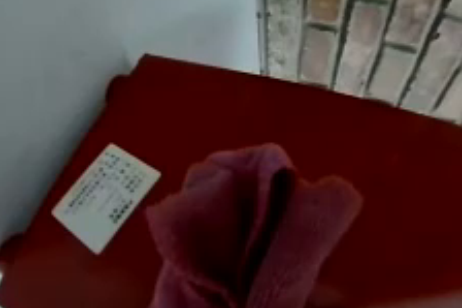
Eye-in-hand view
Work out how far the small white label is from the camera's viewpoint. A rough figure will do.
6 inches
From this photo, how wide is the small white label? A rough figure will do.
2 inches
